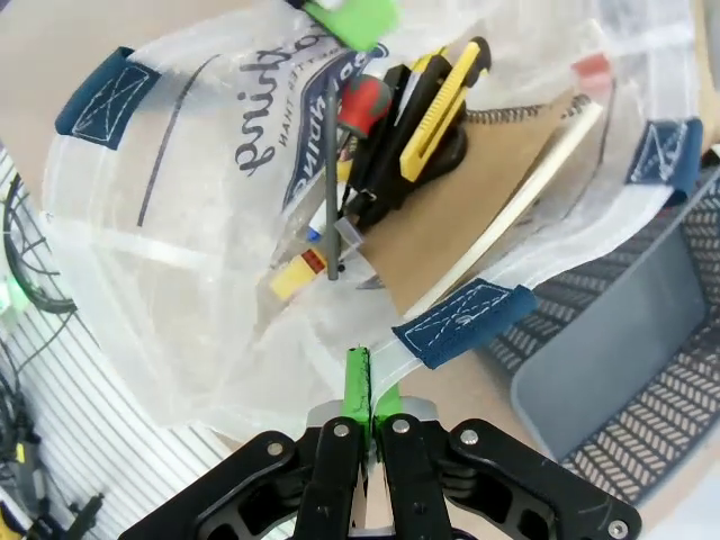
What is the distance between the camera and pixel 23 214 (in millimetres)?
470

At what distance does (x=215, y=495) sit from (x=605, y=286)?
0.273 metres

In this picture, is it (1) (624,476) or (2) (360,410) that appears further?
(1) (624,476)

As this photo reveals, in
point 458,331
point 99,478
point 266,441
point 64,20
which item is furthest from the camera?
point 99,478

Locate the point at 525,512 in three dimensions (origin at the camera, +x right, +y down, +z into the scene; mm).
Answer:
(38, 55, 79)

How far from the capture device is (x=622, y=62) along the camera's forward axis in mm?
154

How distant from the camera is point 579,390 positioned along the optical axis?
39.6 centimetres

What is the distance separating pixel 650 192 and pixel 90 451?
2.471 feet

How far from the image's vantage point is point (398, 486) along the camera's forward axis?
3.23 inches

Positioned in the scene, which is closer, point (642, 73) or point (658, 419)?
point (642, 73)

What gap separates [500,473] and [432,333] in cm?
5.6

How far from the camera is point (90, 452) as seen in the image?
0.525 metres

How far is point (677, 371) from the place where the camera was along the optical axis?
372mm

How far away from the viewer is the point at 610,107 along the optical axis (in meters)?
0.165

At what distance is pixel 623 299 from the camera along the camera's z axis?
384 mm

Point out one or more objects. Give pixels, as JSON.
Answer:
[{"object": "brown spiral notebook", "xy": [471, 203]}]

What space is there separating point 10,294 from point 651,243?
0.801 metres

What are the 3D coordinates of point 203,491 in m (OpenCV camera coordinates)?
(-0.036, 0.049, 0.080)
